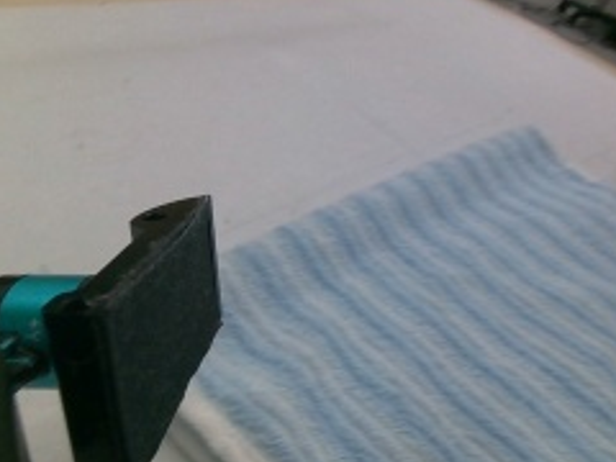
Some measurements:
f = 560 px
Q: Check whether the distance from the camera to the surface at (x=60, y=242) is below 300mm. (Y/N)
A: Y
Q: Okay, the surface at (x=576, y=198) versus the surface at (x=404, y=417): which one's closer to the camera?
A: surface at (x=404, y=417)
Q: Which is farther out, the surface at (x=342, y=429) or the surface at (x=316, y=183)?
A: surface at (x=316, y=183)
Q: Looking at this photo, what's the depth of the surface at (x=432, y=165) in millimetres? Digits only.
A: 284
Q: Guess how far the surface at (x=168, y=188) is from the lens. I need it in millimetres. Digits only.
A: 232
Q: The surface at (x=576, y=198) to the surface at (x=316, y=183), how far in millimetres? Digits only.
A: 163
